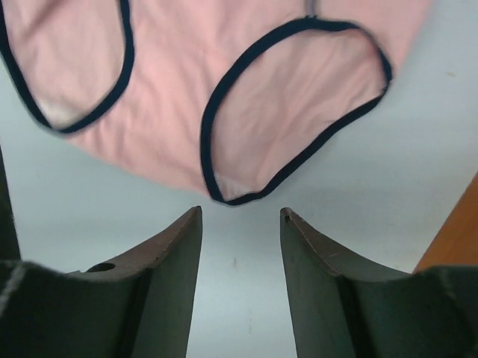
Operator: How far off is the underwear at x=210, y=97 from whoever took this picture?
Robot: About 20.3 cm
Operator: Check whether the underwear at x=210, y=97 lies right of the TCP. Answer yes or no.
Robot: No
